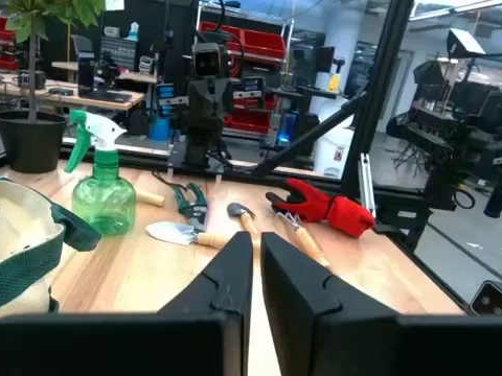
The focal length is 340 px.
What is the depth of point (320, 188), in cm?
80.3
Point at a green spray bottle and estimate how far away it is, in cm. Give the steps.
Position in the image: (104, 193)
Edge pixels: (89, 112), (109, 234)
Apparent span = sqrt((109 - 89)**2 + (234 - 112)**2) = 124 px
Real span ~ 16.8 cm
Depth = focal length * real span / apparent span = 340 * 16.8 / 124 = 46.1 cm
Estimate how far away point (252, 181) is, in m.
0.780
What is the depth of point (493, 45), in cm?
472.0
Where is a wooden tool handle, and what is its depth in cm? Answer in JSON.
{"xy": [309, 243], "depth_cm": 50.1}
